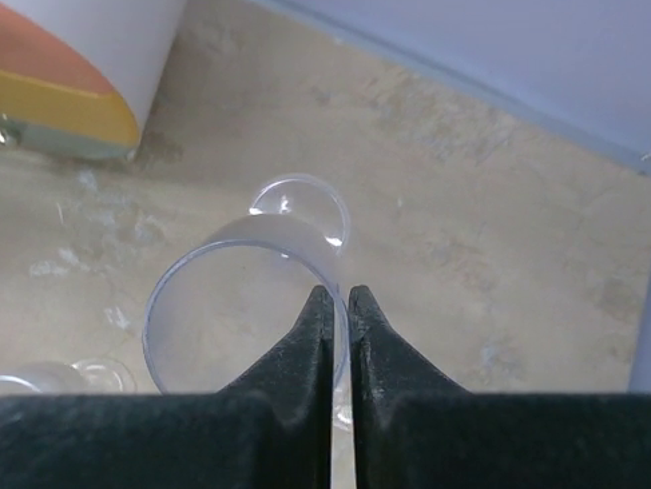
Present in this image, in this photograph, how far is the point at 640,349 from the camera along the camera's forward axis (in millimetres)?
545

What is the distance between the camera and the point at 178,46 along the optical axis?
1.727 feet

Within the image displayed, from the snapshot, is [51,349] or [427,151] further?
[427,151]

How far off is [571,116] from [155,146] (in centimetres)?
44.7

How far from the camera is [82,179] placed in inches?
19.28

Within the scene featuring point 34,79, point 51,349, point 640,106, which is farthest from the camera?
point 640,106

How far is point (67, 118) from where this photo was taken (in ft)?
1.213

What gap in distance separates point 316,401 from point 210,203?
0.450 meters

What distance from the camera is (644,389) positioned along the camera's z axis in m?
0.533

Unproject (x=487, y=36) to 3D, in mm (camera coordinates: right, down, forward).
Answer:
(162, -208, 513)

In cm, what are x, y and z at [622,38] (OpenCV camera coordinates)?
(26.8, -18.6, 45.4)

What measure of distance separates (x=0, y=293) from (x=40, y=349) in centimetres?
6.1

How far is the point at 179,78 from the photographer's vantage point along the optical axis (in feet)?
1.708

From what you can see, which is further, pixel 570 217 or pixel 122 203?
pixel 570 217

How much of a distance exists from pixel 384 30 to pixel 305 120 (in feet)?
0.444

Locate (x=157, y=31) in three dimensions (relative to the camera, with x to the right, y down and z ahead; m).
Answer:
(-0.118, -0.150, 0.368)

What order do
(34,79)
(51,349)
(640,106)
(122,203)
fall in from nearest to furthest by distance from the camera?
1. (34,79)
2. (51,349)
3. (122,203)
4. (640,106)

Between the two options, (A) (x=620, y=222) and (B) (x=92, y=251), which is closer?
(B) (x=92, y=251)

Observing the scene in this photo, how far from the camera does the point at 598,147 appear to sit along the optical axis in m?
0.577

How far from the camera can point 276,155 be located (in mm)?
520

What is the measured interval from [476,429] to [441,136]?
544mm

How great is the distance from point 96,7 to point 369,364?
0.996ft

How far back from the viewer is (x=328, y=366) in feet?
0.290
